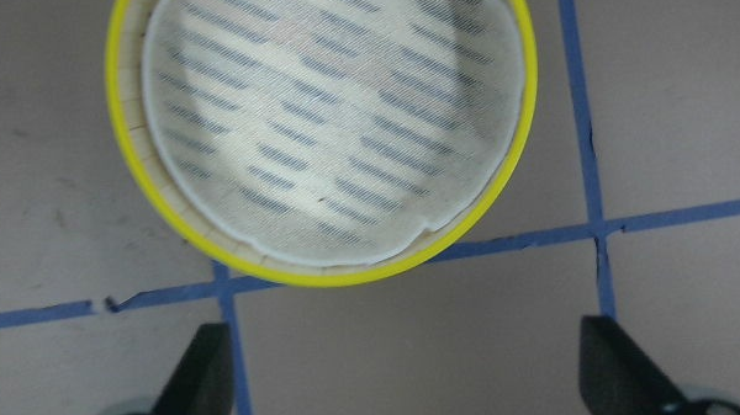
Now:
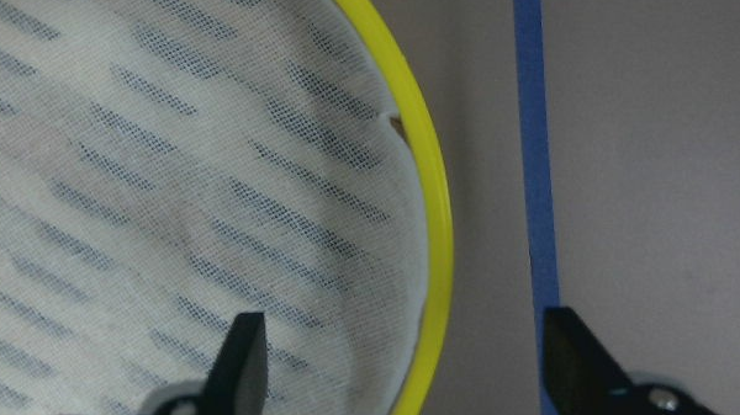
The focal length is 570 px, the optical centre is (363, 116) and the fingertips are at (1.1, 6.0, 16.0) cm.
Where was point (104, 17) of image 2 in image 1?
out of view
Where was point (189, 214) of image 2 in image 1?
[379, 68]
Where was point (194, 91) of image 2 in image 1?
out of view
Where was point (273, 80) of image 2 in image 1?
out of view
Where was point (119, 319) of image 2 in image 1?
[343, 131]
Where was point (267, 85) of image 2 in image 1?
out of view
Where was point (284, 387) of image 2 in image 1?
[439, 162]
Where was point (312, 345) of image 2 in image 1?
[453, 136]
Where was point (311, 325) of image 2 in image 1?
[452, 125]
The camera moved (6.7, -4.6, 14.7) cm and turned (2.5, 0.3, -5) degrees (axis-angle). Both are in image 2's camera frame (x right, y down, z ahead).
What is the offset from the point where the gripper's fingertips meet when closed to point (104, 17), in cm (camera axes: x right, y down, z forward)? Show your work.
In image 1: out of view, so can't triangulate
Estimated depth ≈ 18.5 cm
Right of the camera = (x - centre x) * depth / focal length = (104 - 363) * 18.5 / 570 = -8.4 cm
Down from the camera = (y - centre y) * depth / focal length = (17 - 116) * 18.5 / 570 = -3.2 cm
Offset = (right, down, depth) - fingertips = (-8.4, -3.2, 18.5) - (1.1, 6.0, 16.0) = (-9.5, -9.2, 2.5) cm
Between the fingers? no
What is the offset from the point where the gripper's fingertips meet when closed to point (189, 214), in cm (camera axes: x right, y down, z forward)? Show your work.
In image 1: (379, 68)
Lens distortion: small
Without the rotation = (379, 68) rotated by (-2.5, -0.3, 5) degrees = (379, 94)
Disparity in x = 379 - 189 = 190 px
Pixels from centre = 379 - 363 = 16 px
Depth = (focal length * move right - pixels from centre * move ahead) / disparity = (570 * 6.7 - 16 * 14.7) / 190 = (3819 - 235.2) / 190 = 3583.8 / 190 = 18.9 cm
Right of the camera = (x - centre x) * depth / focal length = (189 - 363) * 18.9 / 570 = -5.8 cm
Down from the camera = (y - centre y) * depth / focal length = (214 - 116) * 18.9 / 570 = 3.2 cm
Offset = (right, down, depth) - fingertips = (-5.8, 3.2, 18.9) - (1.1, 6.0, 16.0) = (-6.9, -2.8, 2.9) cm
Between the fingers? no
